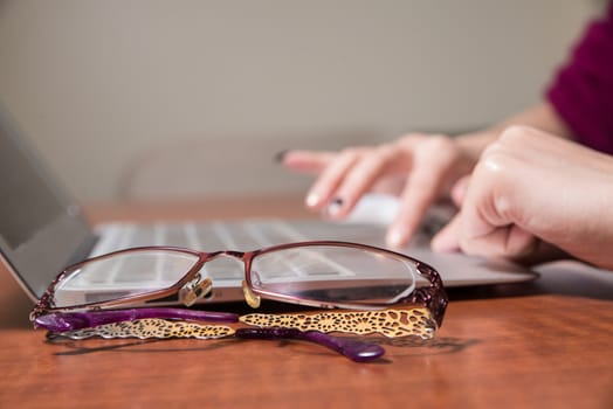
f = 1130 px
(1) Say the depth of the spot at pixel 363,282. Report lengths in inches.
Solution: 16
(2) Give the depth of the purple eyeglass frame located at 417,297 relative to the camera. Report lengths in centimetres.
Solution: 37
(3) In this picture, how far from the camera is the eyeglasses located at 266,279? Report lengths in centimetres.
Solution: 38
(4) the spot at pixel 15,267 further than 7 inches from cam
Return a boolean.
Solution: true
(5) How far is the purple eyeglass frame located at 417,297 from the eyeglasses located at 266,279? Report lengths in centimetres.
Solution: 5
